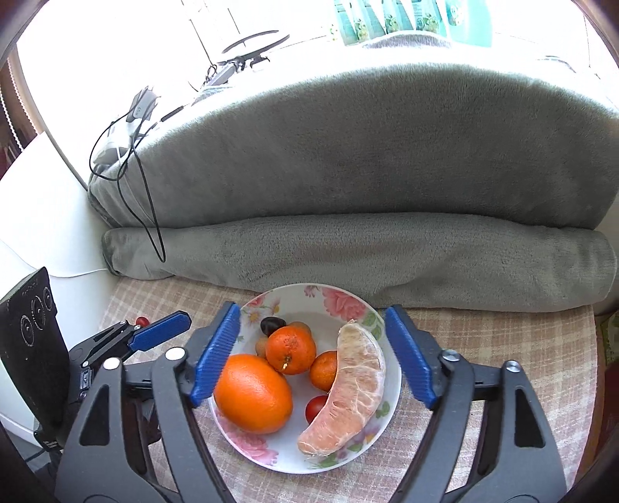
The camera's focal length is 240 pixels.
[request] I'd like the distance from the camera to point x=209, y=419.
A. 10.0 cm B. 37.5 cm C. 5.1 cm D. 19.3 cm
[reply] D. 19.3 cm
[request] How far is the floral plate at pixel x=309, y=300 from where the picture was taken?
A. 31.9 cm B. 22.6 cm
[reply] B. 22.6 cm
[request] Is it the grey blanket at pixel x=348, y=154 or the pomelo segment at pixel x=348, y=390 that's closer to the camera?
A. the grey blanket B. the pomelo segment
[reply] B. the pomelo segment
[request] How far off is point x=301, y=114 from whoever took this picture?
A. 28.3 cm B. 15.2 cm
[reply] B. 15.2 cm
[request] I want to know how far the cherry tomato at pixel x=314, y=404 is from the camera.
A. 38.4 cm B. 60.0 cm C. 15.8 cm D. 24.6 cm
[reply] C. 15.8 cm
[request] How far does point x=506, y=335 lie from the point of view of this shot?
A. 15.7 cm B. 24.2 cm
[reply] A. 15.7 cm
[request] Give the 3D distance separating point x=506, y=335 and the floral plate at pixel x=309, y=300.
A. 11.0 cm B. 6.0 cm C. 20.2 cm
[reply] C. 20.2 cm
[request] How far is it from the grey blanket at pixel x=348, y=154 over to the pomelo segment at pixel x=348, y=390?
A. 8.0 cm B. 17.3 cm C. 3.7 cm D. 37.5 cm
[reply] B. 17.3 cm
